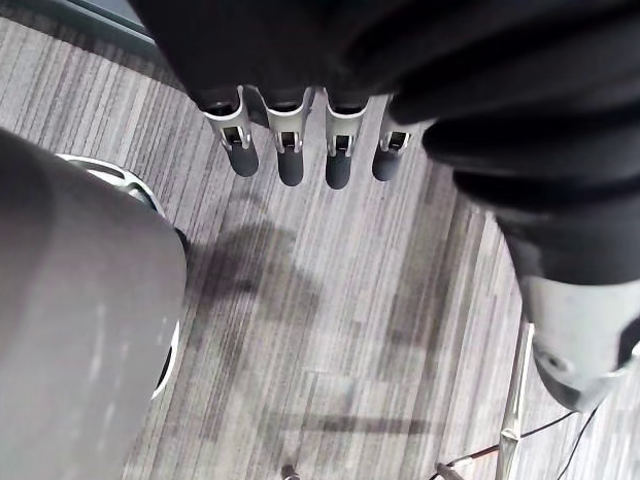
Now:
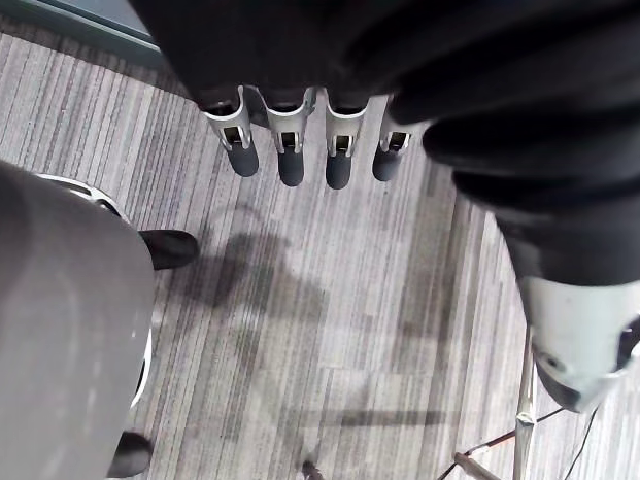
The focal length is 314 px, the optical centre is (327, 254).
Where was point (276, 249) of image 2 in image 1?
[267, 250]
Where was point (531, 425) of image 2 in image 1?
[514, 442]
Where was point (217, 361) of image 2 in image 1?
[200, 359]
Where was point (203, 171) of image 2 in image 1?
[196, 167]
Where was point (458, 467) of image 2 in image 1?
[440, 477]
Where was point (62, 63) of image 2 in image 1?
[58, 50]
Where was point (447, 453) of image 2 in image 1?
[430, 463]
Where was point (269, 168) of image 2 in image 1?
[266, 166]
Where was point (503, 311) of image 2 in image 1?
[495, 324]
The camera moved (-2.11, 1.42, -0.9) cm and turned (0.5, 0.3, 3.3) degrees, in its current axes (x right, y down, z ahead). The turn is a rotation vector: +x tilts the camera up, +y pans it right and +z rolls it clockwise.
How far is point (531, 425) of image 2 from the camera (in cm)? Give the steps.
Same point in image 1: (514, 442)
Lens distortion: small
With the camera's turn undone = (514, 442) rotated by (-0.5, -0.3, -3.3) degrees = (523, 434)
Shift in y = 434 - 425 = 9 px, too small to triangulate
Estimated depth ≈ 66.8 cm
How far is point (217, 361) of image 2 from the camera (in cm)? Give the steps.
Same point in image 1: (200, 359)
Lens distortion: small
With the camera's turn undone = (200, 359) rotated by (-0.5, -0.3, -3.3) degrees = (204, 370)
Shift in x = 204 - 217 = -13 px
Pixels from centre = 204 - 327 = -123 px
Depth = (focal length × move right - pixels from centre × move ahead) / shift = (314 × (-2.11) - (-123) × (-0.9)) / (-13) = (-662.54 - 110.7) / (-13) = -773.24 / (-13) = 59.5 cm
